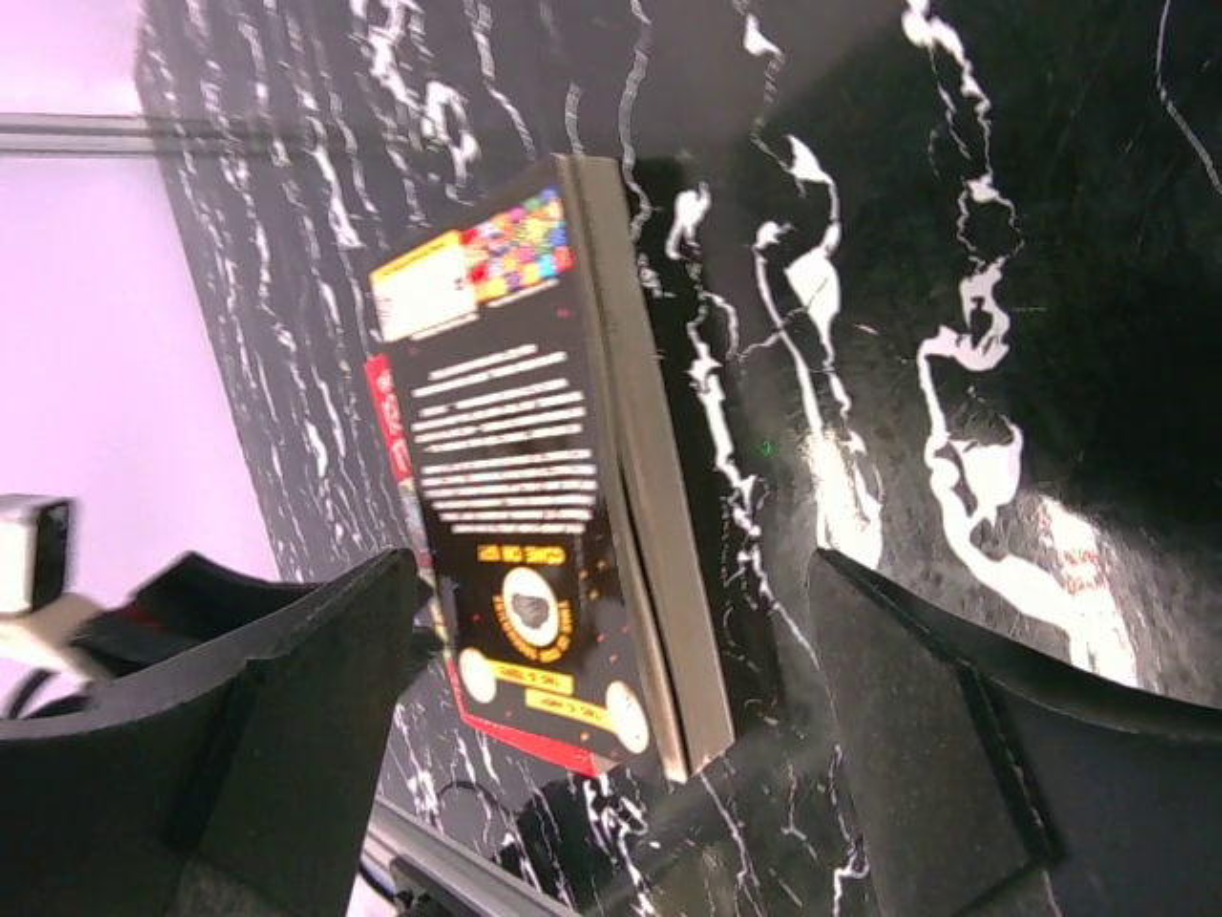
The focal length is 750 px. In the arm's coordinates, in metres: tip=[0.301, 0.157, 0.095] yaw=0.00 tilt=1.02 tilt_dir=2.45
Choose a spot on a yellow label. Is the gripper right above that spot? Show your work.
Yellow label: pixel (510, 673)
Where the gripper would land: (845, 485)
Gap right in the picture ≈ -0.120 m
Gap up in the picture ≈ -0.101 m
Picture right, in the arm's axes = (cos(yaw), sin(yaw)) = (cos(0.00), sin(0.00)) = (1.000, 0.000)
Picture up, in the arm's axes = (-sin(yaw), cos(yaw)) = (0.000, 1.000)
Move = gap right × picture right + gap up × picture up = -0.120 × (1.000, 0.000) + (-0.101) × (0.000, 1.000) = (-0.120, -0.101) m
New position = tip + move = (0.301, 0.157) + (-0.120, -0.101) = (0.181, 0.056) m
Distance to move = √((-0.120)² + (-0.101)²) = 0.157 m
Lined up (within 0.02 m)? 0.157 ≥ 0.02, so no
